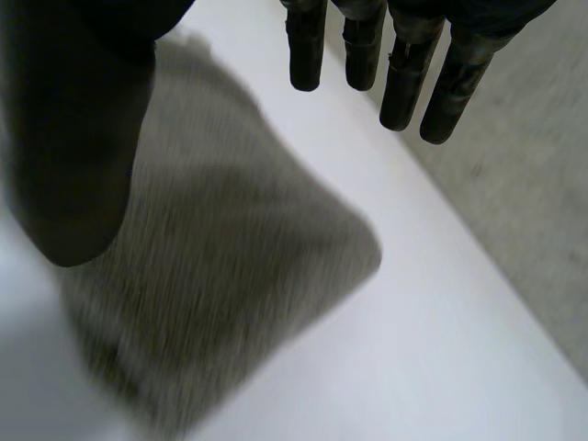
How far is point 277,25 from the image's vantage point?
1.988 ft

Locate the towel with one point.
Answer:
[221,267]

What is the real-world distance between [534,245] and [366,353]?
1.628 feet

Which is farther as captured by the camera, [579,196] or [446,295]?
[579,196]

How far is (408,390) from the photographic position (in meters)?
0.275

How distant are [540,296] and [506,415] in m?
0.354

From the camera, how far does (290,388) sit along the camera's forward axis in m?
0.211

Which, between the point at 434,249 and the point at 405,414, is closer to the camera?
the point at 405,414

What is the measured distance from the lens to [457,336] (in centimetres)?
37.5

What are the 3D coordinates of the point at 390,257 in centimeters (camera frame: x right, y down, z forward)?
(10.6, 4.3, 38.5)

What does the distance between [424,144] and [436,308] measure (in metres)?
0.403

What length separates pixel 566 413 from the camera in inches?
18.13

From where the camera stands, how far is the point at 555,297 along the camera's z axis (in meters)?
0.605

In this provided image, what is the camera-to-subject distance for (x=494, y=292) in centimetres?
55.4

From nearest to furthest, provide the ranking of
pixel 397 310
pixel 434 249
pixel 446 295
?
pixel 397 310 → pixel 446 295 → pixel 434 249

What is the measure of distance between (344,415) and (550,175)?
0.565 m

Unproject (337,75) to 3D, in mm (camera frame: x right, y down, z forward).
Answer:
(87, -262, 669)

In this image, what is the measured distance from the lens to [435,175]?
2.257 ft
